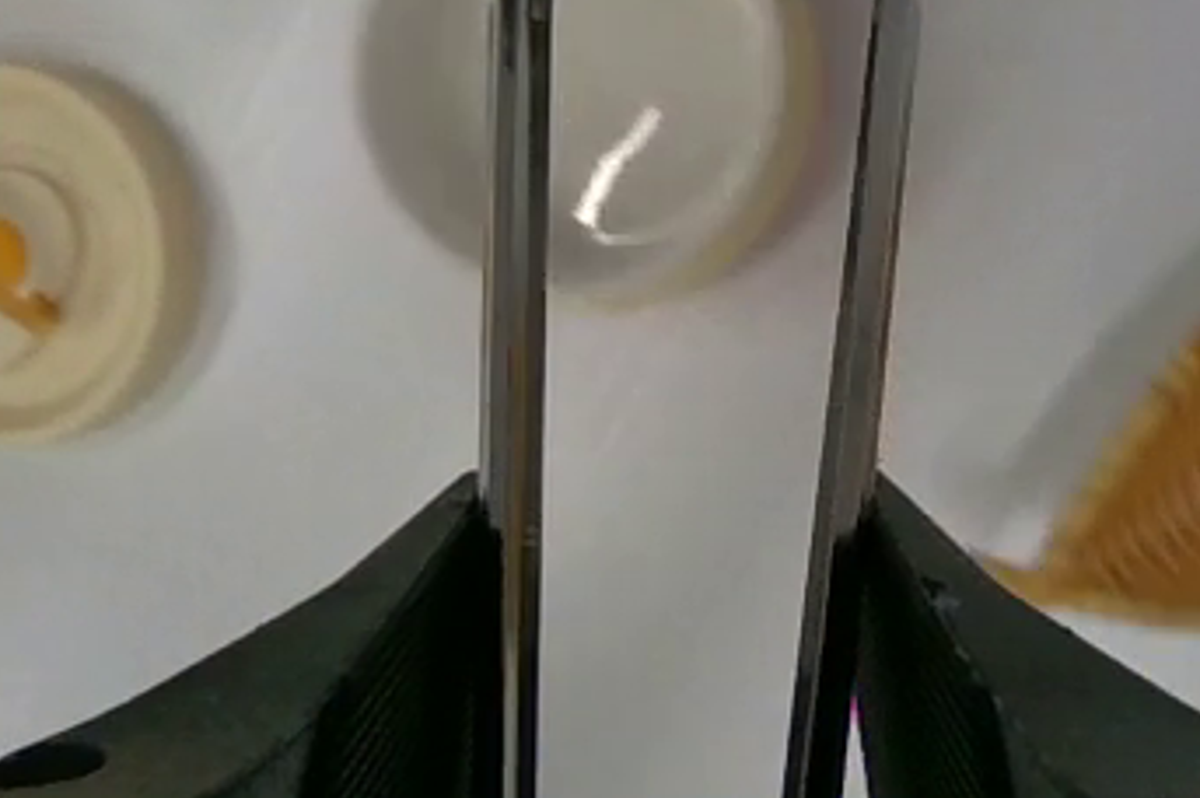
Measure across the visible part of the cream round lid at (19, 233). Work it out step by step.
Actual size ~ 11.0 cm
Edge pixels: (19, 68), (19, 439)
Size in the image = 439 - 68 = 371 px
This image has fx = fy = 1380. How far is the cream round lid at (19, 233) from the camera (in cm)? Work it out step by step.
Depth = focal length * actual size / size in the image = 1380 * 11.0 / 371 = 40.9 cm
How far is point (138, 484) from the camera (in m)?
0.418
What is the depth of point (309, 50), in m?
0.398
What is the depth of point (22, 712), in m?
0.432
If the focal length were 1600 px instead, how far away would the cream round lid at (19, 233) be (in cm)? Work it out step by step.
Depth = focal length * actual size / size in the image = 1600 * 11.0 / 371 = 47.4 cm
